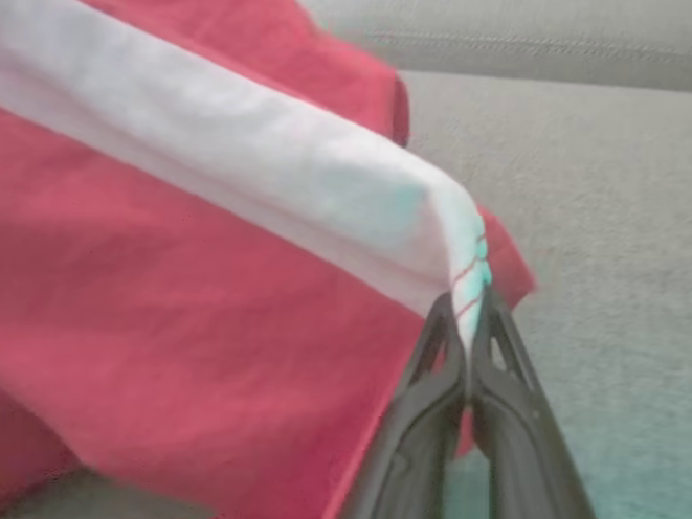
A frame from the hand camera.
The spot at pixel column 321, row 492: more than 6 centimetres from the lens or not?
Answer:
Yes.
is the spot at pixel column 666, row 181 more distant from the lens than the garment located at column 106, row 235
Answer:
Yes.
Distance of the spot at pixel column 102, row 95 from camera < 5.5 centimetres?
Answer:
No.
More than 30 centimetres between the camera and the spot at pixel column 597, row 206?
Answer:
No.
